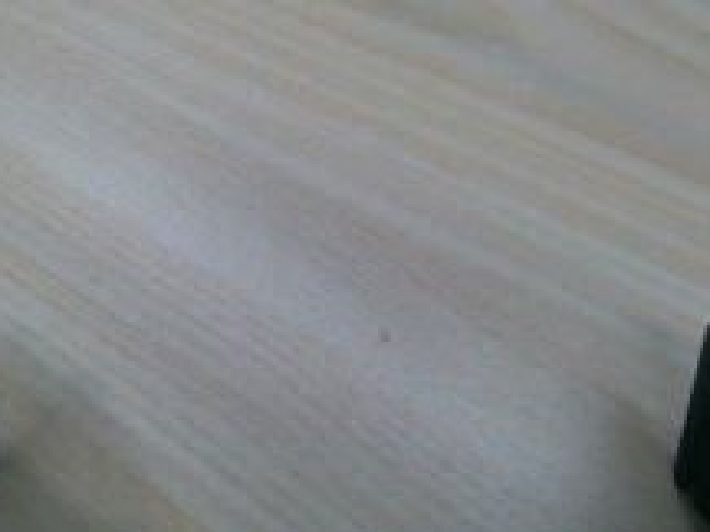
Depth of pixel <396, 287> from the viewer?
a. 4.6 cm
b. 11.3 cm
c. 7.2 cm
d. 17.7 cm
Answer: b
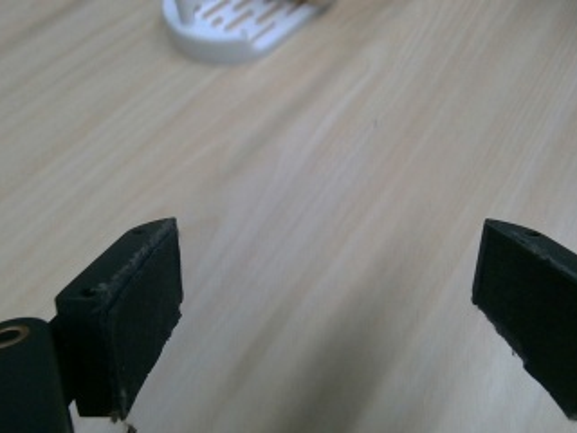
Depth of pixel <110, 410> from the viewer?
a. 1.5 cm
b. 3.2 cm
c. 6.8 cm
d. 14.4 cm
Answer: c
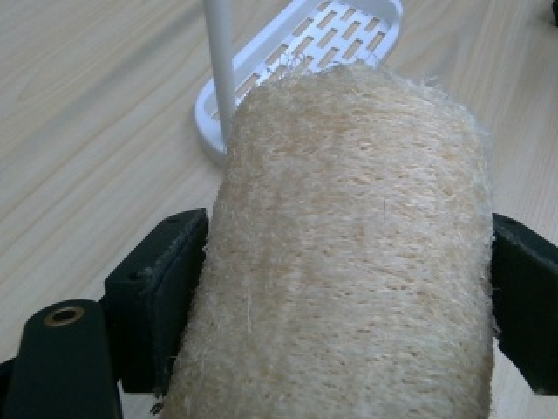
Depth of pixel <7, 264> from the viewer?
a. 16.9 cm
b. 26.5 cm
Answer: a
